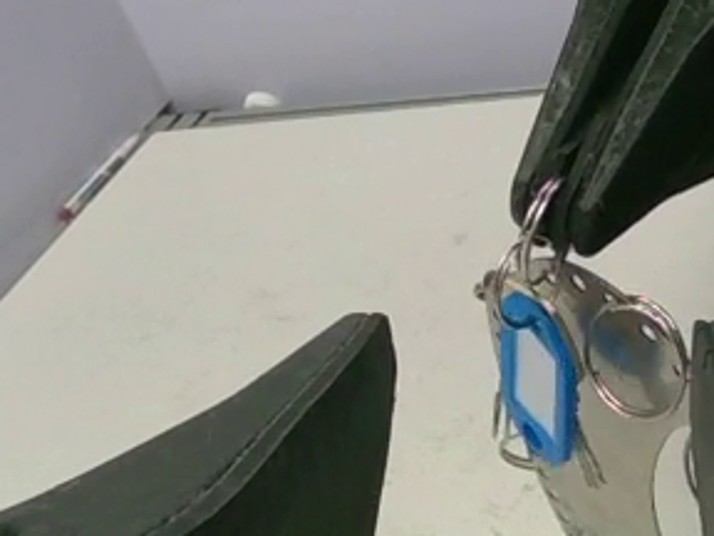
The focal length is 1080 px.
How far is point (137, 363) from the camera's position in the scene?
778mm

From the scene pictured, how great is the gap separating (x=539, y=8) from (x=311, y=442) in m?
0.834

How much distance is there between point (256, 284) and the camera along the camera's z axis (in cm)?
80.2

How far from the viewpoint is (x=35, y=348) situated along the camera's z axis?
84.1 cm

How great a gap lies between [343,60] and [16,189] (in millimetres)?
303

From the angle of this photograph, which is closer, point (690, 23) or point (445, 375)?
point (690, 23)

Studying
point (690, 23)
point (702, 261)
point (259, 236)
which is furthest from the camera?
point (259, 236)

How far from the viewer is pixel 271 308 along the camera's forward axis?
0.768m

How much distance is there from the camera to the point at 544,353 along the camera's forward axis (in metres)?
0.207

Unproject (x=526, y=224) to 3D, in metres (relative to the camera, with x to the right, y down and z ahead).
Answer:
(0.033, -0.008, 0.203)

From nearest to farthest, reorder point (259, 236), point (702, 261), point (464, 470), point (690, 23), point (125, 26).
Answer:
point (690, 23)
point (464, 470)
point (702, 261)
point (259, 236)
point (125, 26)

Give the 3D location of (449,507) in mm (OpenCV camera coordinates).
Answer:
(50, 124, 567)

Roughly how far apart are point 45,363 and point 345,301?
22.8cm

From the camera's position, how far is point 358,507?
0.129m

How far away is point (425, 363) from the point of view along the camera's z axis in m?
0.663

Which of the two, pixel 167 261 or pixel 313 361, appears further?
pixel 167 261

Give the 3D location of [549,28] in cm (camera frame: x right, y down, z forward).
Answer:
(16.4, -20.5, 90.0)

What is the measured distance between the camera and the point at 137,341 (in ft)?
2.624

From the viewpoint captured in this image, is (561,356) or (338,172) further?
(338,172)

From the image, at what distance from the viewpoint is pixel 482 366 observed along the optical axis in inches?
25.36

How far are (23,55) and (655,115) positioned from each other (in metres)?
0.881

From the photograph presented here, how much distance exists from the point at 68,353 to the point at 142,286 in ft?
0.236

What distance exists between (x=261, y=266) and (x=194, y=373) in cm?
10.6
